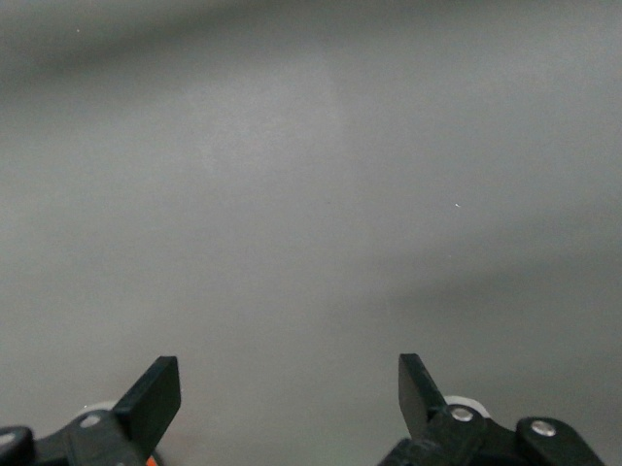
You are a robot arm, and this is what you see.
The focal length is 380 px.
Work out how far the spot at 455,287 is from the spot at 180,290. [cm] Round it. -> The actual distance between the spot at 455,287 and the spot at 180,290 is close to 44 cm.
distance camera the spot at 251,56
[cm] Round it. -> The spot at 251,56 appears at a camera distance of 55 cm.
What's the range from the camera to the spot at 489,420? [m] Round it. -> Measured from the camera, the spot at 489,420 is 0.11 m away.
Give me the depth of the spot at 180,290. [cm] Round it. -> From the viewpoint of this photo, the spot at 180,290 is 62 cm away.
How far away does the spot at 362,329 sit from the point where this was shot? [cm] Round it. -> From where the picture was taken, the spot at 362,329 is about 61 cm away.
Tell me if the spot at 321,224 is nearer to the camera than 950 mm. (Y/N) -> Y.
